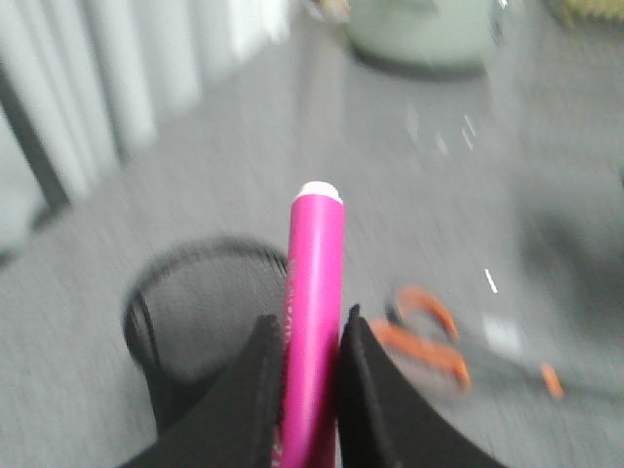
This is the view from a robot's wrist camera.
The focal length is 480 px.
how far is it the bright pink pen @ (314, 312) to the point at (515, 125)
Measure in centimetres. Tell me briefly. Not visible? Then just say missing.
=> Somewhere around 58.6cm.
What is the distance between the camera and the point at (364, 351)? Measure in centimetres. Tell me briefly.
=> Estimated at 9.3cm.
